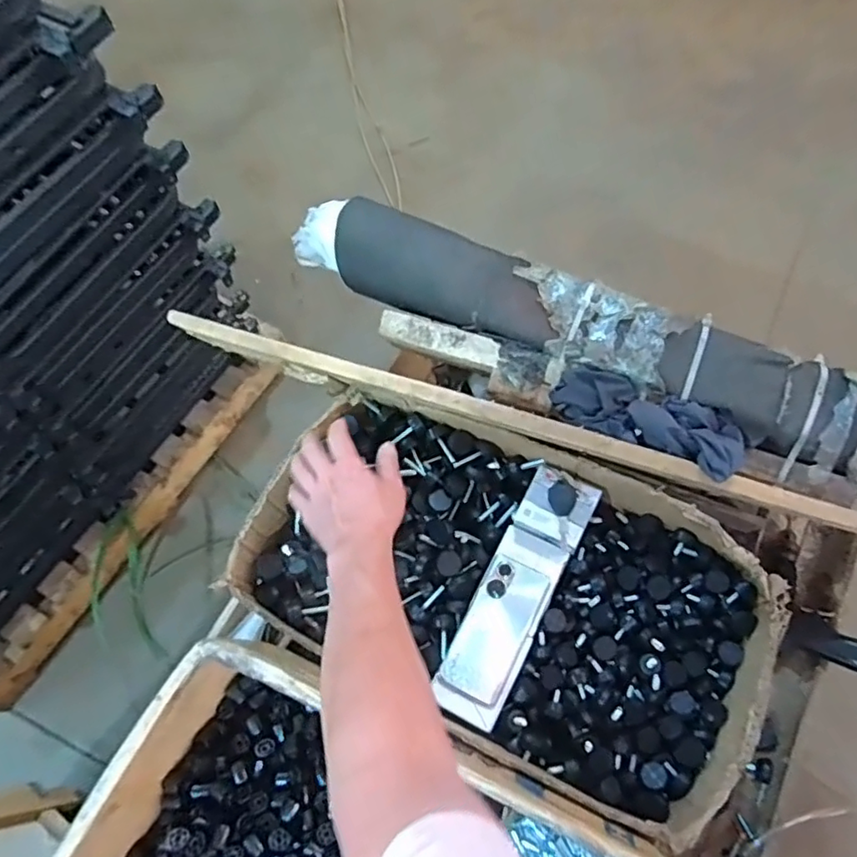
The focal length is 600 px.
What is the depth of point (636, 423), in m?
0.67
